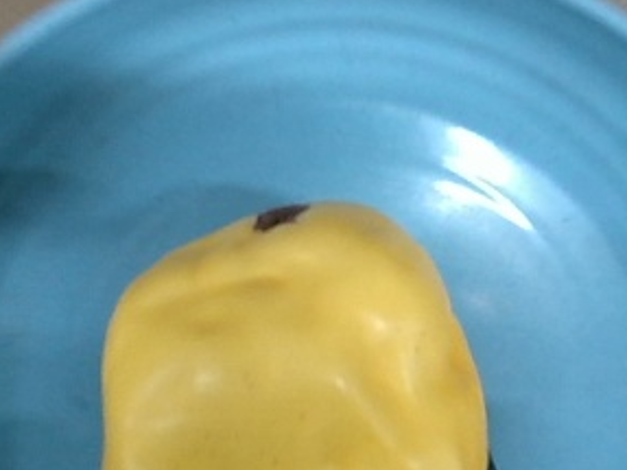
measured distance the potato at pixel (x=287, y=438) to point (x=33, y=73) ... 90 millimeters.
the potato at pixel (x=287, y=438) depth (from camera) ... 108 millimeters.
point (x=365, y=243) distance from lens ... 120 millimeters.
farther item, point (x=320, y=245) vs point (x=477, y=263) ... Point (x=477, y=263).
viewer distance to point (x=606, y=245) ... 169 millimeters.
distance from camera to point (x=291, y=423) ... 109 millimeters.
